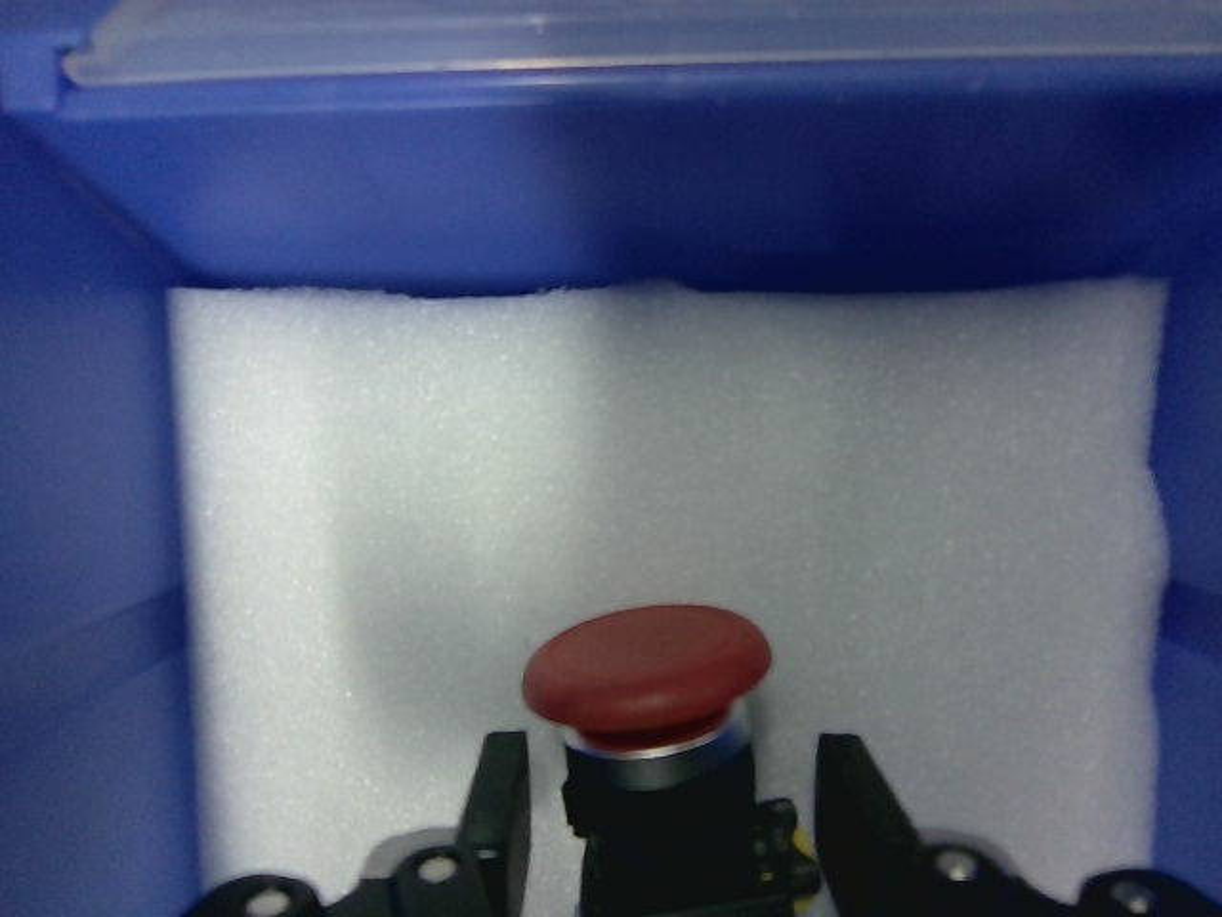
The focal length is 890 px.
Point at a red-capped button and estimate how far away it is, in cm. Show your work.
Position in the image: (652, 677)
Edge pixels: (523, 683), (767, 669)
Apparent span = √((767 − 523)² + (683 − 669)²) = 244 px
Real span ≈ 3.7 cm
Distance = focal length × real span ÷ apparent span = 890 × 3.7 ÷ 244 = 13.5 cm
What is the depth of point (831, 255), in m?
0.146
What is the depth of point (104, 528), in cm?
13.6
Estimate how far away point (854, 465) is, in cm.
15.3
